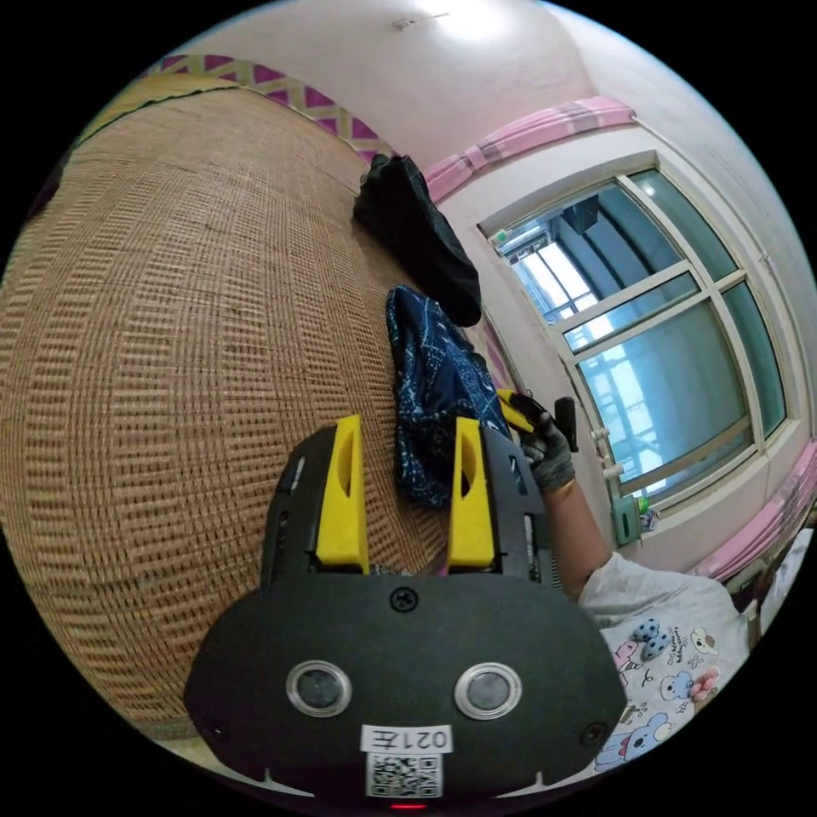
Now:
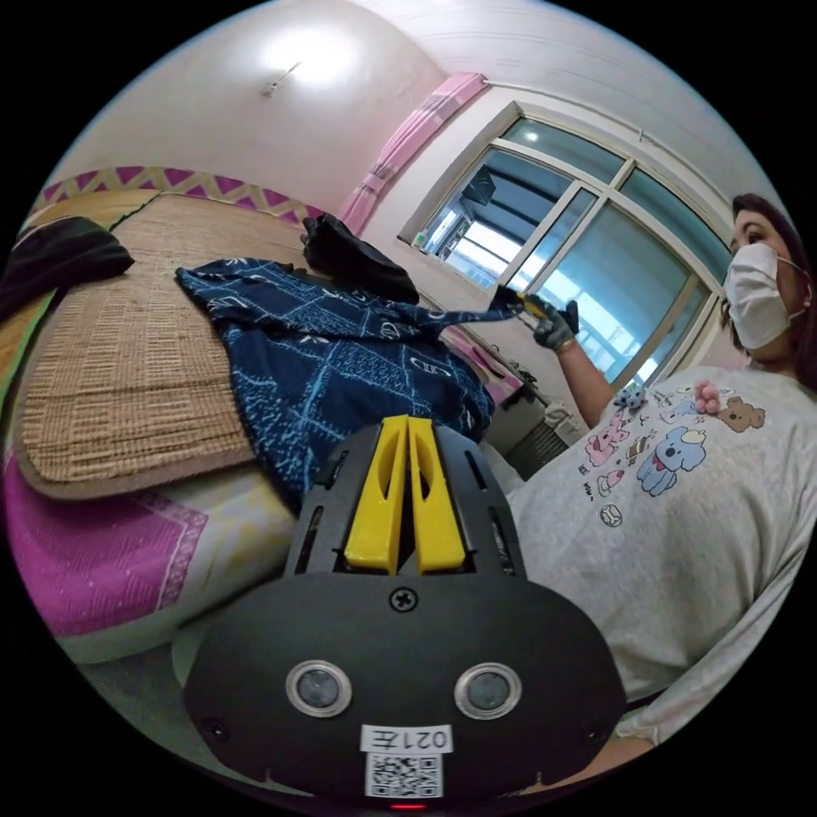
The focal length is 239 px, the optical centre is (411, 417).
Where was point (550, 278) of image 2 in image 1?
[610, 350]
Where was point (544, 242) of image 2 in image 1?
[622, 308]
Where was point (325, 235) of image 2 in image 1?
[393, 183]
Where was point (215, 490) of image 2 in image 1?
out of view
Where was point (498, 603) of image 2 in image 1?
on the gripper
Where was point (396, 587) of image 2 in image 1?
on the gripper
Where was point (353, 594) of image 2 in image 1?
on the gripper
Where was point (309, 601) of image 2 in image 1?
on the gripper
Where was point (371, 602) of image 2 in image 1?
on the gripper
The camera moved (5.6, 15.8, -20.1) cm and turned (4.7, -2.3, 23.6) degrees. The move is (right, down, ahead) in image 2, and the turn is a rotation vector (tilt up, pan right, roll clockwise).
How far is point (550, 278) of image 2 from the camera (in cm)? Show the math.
Same point in image 1: (610, 350)
Lens distortion: too large to triangulate
Depth ≈ 127.7 cm
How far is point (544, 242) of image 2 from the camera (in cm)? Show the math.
Same point in image 1: (622, 308)
Lens distortion: too large to triangulate
Depth ≈ 121.2 cm
